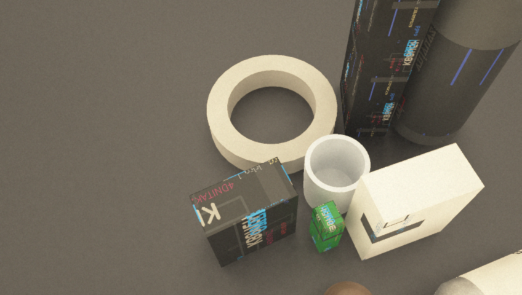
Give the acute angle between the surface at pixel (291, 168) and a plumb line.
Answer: approx. 0 deg
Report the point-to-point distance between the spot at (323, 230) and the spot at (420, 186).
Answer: approx. 7.0 centimeters
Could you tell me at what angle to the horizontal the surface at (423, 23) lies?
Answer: approx. 90 deg
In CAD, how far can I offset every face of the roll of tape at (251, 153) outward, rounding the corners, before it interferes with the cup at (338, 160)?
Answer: approx. 0.5 centimeters
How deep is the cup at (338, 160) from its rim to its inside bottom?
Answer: approx. 4.8 centimeters
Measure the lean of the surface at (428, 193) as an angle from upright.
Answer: approx. 90 deg
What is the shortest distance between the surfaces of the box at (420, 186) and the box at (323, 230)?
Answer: approx. 1.2 centimeters
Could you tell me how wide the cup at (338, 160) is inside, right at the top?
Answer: approx. 4.0 centimeters
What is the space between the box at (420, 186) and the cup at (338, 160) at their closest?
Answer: approx. 0.5 centimeters
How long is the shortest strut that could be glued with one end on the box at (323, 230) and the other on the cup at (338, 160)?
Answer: approx. 0.6 centimeters
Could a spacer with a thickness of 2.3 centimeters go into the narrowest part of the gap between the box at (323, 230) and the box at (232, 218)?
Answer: no
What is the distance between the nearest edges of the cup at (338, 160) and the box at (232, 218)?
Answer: approx. 1.9 centimeters
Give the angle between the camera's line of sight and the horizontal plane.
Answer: approx. 61 deg
